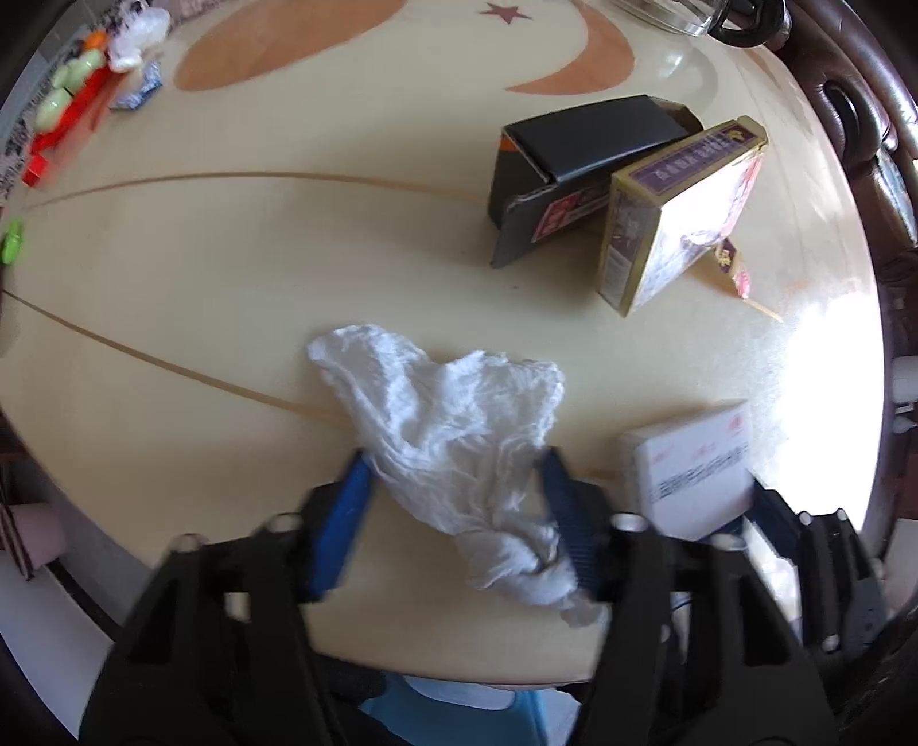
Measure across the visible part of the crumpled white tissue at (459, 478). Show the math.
Physical size: about 5.8 cm
Endpoints: (405, 510), (554, 422)
Size in the image = sqrt((554 - 405)^2 + (510 - 422)^2) = 173 px
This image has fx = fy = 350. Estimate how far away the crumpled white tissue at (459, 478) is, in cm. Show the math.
Depth = focal length * physical size / size in the image = 350 * 5.8 / 173 = 11.7 cm
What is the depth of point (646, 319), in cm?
14.2
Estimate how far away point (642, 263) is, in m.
0.098
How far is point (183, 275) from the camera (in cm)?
13.3
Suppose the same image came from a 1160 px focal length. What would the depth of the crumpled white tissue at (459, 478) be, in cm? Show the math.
Depth = focal length * physical size / size in the image = 1160 * 5.8 / 173 = 38.9 cm
